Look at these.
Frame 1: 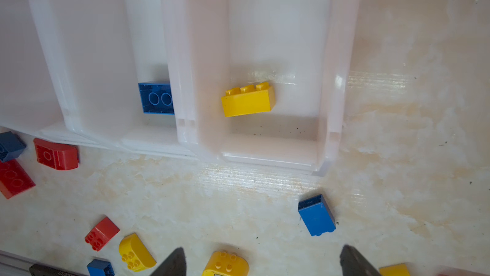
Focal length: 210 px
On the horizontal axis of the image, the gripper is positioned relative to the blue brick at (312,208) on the left.
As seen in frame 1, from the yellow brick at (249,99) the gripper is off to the right.
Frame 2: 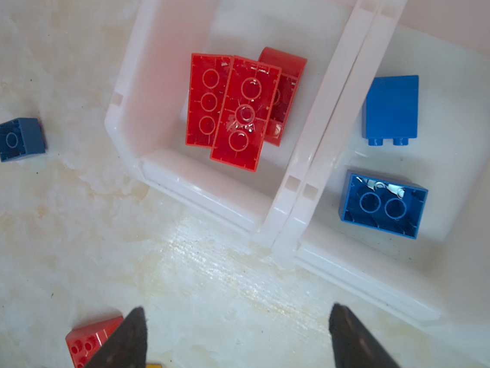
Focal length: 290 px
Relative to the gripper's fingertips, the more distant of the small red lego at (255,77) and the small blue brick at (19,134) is the small blue brick.
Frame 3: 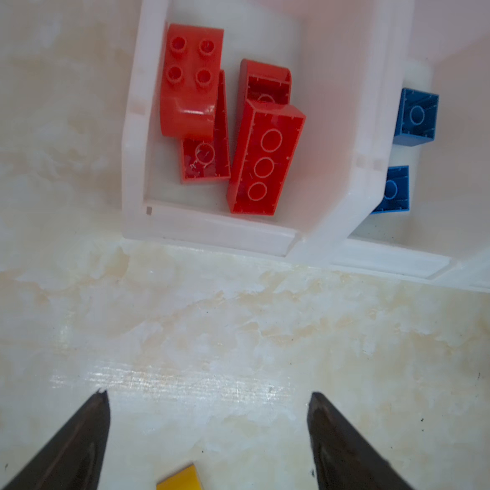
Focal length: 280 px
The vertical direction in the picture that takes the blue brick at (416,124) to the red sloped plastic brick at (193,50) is up.
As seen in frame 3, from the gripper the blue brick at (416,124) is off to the right.
